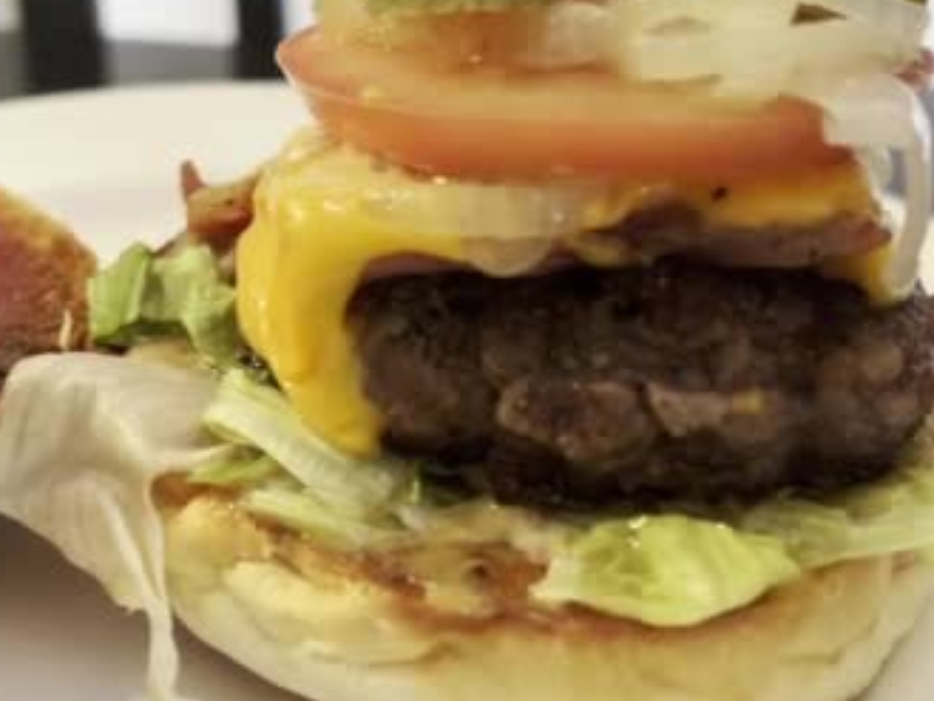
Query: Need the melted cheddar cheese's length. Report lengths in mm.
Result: 86 mm.
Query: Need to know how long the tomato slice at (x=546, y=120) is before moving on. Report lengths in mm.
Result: 73 mm.
